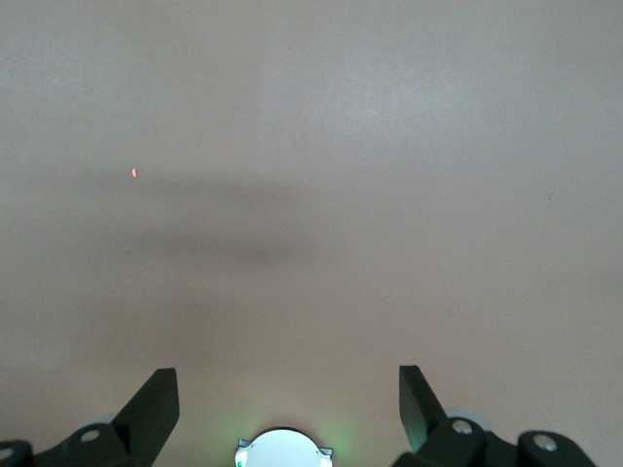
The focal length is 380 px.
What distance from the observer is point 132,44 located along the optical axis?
1.811 ft

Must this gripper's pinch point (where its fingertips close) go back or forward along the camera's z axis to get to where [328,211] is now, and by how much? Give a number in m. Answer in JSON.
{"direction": "forward", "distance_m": 0.449}

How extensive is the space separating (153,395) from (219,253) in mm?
520

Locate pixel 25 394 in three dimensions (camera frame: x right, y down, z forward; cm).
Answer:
(-56.0, 31.0, 72.6)

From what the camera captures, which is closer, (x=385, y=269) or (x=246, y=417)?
(x=385, y=269)

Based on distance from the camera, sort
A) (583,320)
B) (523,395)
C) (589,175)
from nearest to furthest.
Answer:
1. (589,175)
2. (583,320)
3. (523,395)

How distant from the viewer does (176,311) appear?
66.9cm

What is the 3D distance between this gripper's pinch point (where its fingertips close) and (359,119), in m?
0.479

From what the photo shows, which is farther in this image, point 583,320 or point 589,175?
point 583,320

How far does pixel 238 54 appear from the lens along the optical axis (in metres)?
0.552

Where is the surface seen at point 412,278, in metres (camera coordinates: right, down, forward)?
(0.167, 0.074, 0.639)

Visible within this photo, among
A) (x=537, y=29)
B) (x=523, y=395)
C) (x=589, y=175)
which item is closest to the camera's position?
(x=537, y=29)

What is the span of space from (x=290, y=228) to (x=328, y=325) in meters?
0.189

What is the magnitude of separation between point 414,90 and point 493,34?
0.434 feet

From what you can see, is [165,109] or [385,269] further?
[385,269]

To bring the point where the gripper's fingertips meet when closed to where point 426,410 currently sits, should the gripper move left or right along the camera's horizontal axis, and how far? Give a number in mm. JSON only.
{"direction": "right", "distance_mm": 46}

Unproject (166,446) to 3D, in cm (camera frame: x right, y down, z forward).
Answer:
(-29.6, 42.5, 75.0)

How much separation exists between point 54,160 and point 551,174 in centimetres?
79.3

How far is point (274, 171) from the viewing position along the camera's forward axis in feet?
1.962

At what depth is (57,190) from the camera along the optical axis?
2.018 ft

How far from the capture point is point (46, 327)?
0.685m

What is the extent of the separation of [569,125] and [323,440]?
70.0 centimetres

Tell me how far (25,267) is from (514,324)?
33.97 inches

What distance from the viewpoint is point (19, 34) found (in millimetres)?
553

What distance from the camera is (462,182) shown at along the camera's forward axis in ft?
1.948

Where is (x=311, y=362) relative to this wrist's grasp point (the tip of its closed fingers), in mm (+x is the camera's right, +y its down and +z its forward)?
(5, 174, 525)

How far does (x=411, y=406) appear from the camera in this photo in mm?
131
